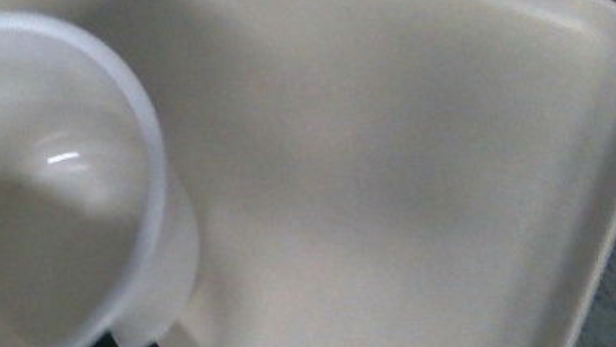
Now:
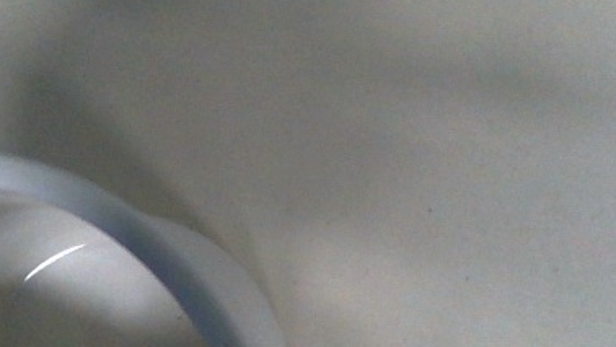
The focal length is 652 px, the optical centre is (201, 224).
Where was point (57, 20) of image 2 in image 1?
[62, 11]
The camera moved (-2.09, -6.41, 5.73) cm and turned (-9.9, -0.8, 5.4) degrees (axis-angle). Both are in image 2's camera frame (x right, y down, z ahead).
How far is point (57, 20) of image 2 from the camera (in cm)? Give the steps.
Same point in image 1: (62, 11)
Lens distortion: small
Corrected for the turn = (62, 11) rotated by (9.9, 0.8, -5.4) degrees = (35, -106)
Disparity in y = -106 - 20 = -126 px
Pixels from centre = -106 - 224 = -330 px
Depth = (focal length * move down - pixels from centre * move ahead) / disparity = (652 * (-6.41) - (-330) * 5.73) / (-126) = (-4179.32 - (-1890.9)) / (-126) = -2288.42 / (-126) = 18.2 cm
